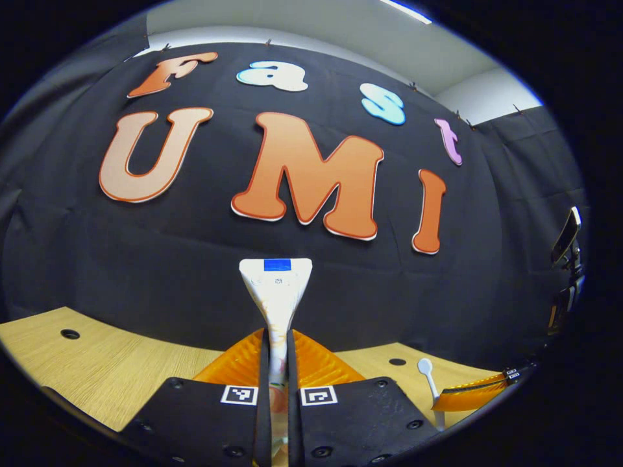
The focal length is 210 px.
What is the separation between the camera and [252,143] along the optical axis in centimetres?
43.9

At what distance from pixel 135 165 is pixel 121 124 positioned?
212mm

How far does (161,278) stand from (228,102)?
549 mm

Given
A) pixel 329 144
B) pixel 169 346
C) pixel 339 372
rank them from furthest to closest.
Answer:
pixel 329 144, pixel 169 346, pixel 339 372

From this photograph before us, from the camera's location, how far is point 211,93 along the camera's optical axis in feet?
1.378

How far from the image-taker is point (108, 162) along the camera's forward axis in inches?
12.05

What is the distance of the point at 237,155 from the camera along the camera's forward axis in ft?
1.395

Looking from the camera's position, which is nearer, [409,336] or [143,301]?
[143,301]

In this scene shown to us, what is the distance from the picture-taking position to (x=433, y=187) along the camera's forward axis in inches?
25.46

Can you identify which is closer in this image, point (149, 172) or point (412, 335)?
point (149, 172)

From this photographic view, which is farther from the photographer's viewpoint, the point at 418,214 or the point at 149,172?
the point at 418,214

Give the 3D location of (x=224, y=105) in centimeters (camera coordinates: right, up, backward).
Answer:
(-21.6, 40.3, -42.7)

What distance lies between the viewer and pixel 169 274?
359 millimetres

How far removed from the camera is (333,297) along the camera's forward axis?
0.489 m

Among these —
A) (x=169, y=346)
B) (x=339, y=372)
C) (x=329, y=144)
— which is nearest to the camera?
(x=339, y=372)

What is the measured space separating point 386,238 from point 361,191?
0.162 m

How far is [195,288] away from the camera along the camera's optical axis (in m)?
0.377

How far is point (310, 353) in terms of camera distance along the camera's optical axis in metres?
0.100

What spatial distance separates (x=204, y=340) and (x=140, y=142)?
59.1 centimetres

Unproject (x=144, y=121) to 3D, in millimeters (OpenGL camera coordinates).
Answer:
(-433, 363, -347)

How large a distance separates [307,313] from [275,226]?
0.808ft

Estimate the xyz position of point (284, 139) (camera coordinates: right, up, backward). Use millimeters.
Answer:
(-57, 266, -463)

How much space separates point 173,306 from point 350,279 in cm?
42.7
